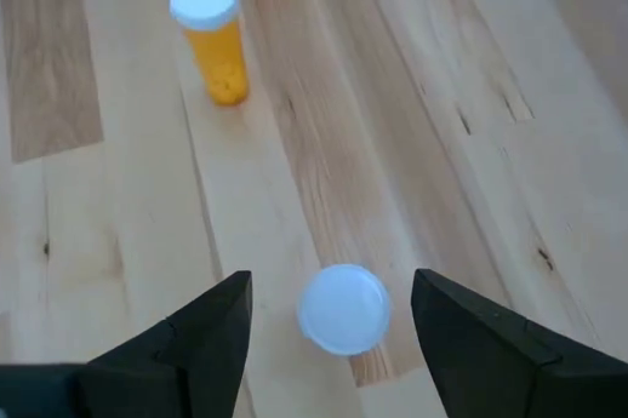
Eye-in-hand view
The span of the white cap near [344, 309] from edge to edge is 2.6 cm.
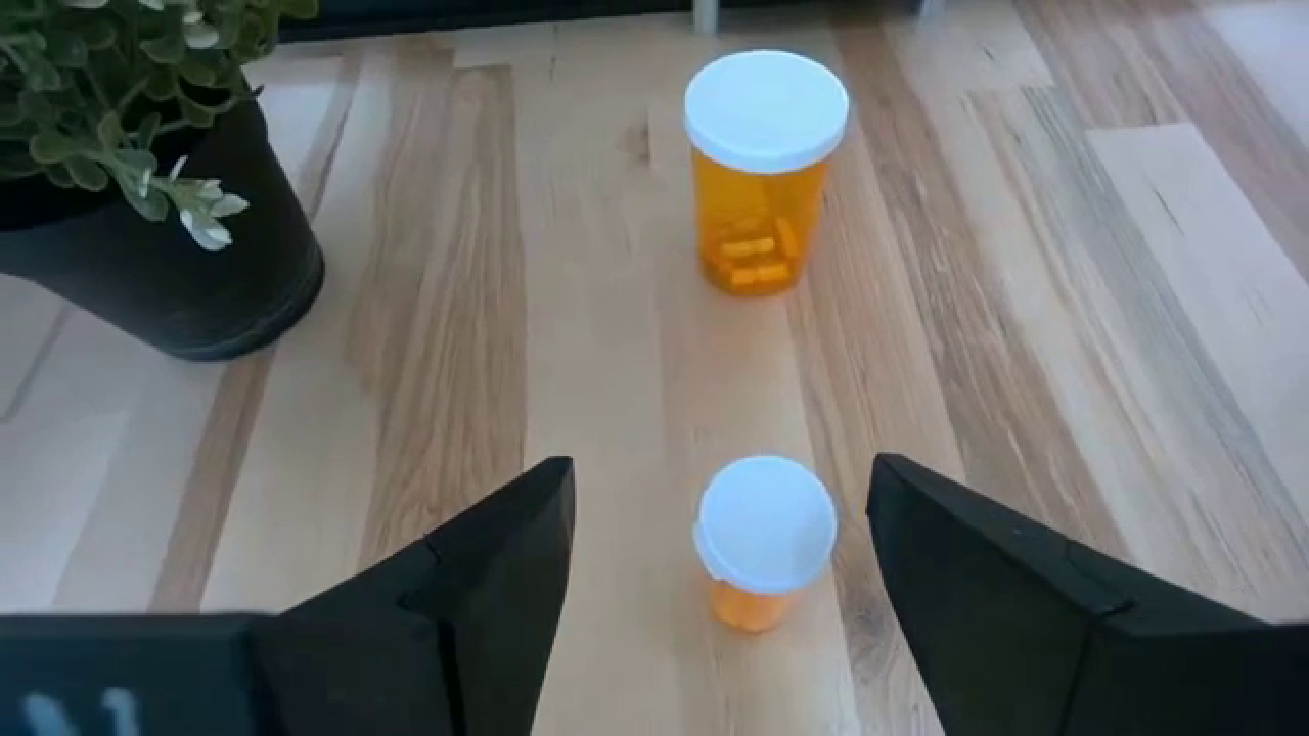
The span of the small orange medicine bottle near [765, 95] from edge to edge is 3.8 cm.
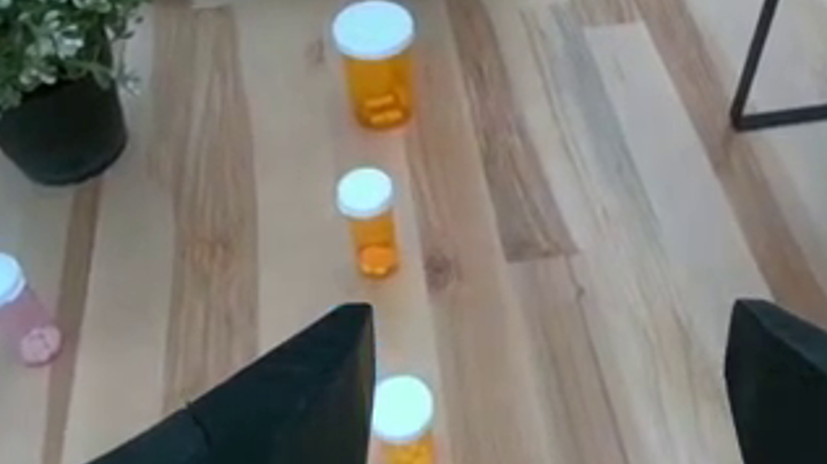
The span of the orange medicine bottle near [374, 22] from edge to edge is 3.8 cm.
